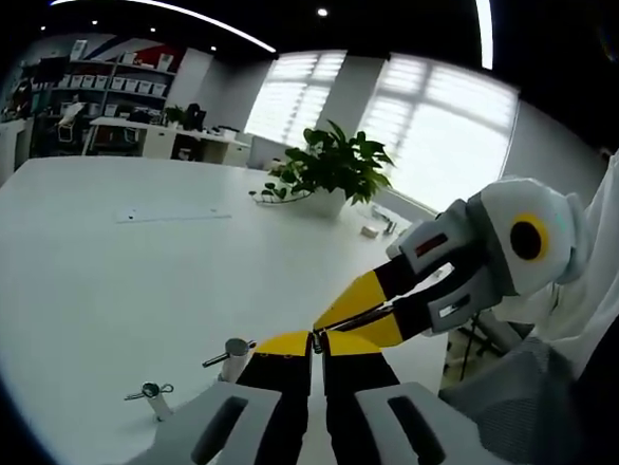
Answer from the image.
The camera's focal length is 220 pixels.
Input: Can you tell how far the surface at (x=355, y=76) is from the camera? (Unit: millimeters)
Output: about 2430mm
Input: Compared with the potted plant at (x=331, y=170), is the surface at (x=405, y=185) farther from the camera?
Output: yes
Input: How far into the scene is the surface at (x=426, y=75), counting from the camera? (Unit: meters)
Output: about 1.908m
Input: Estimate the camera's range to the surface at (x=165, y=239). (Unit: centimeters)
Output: about 34.3cm
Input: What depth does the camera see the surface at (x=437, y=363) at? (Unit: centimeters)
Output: about 28.9cm
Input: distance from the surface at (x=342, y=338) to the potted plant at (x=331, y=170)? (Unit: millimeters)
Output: about 733mm
